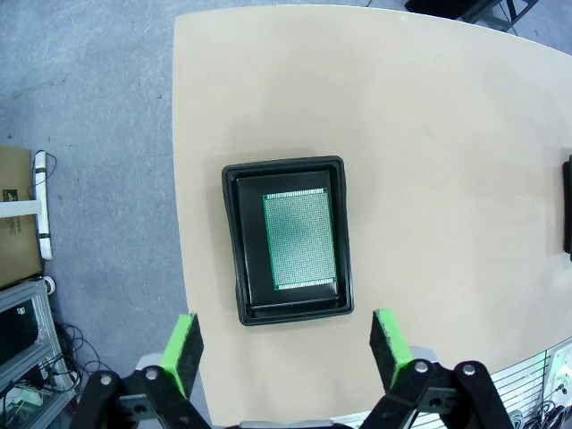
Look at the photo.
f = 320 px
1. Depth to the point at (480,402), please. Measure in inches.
It's about 2.9 inches away.
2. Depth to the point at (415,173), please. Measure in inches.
It's about 15.9 inches away.
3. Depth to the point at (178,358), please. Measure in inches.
It's about 4.3 inches away.
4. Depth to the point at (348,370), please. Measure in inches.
It's about 16.4 inches away.
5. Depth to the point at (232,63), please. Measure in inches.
It's about 14.7 inches away.
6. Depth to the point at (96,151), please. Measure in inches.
It's about 47.2 inches away.
